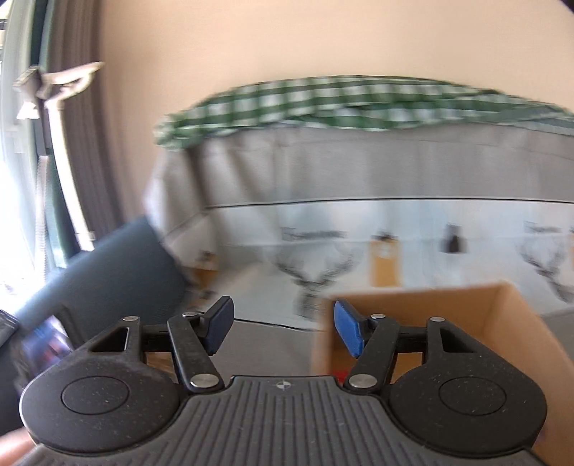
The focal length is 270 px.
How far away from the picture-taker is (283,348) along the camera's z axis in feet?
1.314

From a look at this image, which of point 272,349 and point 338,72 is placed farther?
point 338,72

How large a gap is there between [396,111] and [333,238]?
0.316 m

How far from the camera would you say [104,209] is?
0.828 metres

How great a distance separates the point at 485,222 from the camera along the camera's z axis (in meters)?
0.498

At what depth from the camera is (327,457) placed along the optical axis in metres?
0.035

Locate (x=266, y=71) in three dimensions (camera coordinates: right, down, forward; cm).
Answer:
(-5.1, -46.8, 63.1)

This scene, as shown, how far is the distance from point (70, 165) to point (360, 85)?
87.8cm

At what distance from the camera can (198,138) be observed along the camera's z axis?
0.558 meters

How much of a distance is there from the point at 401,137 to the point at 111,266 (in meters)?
0.609

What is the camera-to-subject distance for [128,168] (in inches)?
32.83

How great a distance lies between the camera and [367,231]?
56.0cm

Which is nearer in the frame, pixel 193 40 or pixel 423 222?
pixel 423 222

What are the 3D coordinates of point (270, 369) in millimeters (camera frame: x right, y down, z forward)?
(-21, 189, 364)

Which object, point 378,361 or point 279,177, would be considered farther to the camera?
point 279,177

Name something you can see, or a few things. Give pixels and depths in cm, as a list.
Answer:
- cardboard box (503, 323): 28.1 cm

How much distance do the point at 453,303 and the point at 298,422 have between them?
35.7 cm

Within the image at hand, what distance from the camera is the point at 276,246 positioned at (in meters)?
0.585
